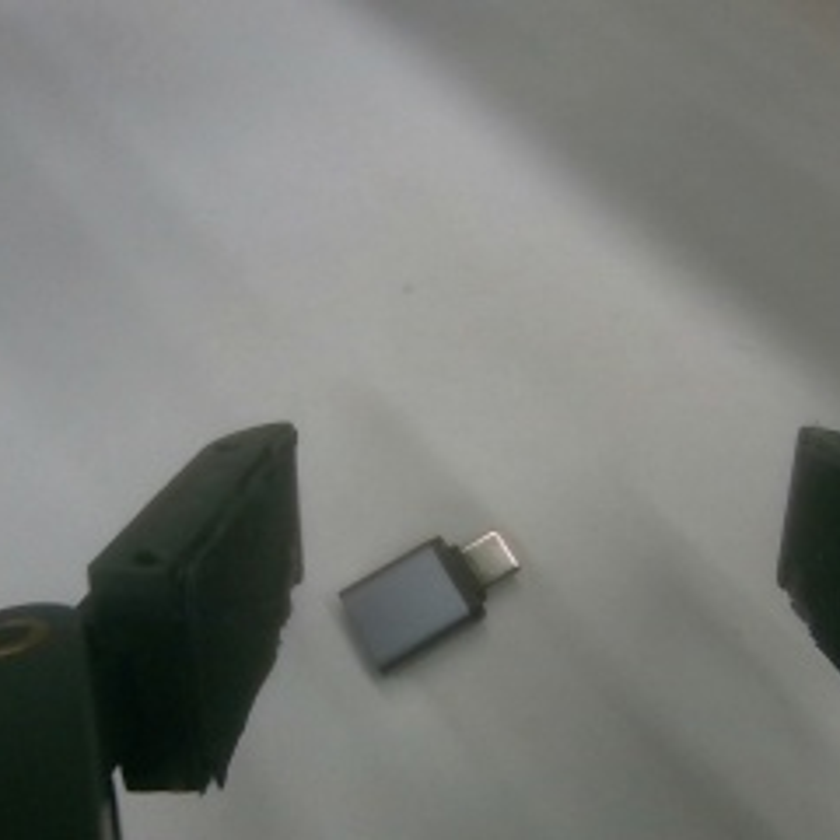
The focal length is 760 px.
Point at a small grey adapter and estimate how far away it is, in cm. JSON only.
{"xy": [418, 600], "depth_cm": 11.6}
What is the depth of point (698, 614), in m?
0.122
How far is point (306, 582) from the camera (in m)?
0.124
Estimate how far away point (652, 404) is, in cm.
13.6
